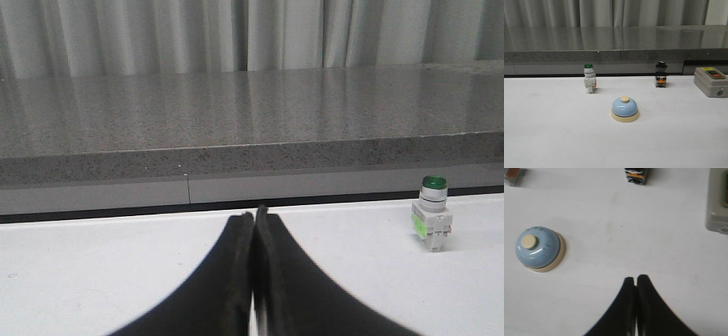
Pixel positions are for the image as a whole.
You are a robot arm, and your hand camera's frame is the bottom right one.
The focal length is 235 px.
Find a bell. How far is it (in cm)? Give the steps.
Position in the image: (538, 248)
Edges: (530, 269), (550, 229)
Size in pixels = √((550 − 530)² + (269 − 229)²) = 45 px
Actual size ≈ 6.0 cm
Distance from the camera = focal length × actual size ÷ size in pixels = 235 × 6.0 ÷ 45 = 31.3 cm
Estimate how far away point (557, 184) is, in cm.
39.0
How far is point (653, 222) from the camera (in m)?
0.35
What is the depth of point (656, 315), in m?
0.08
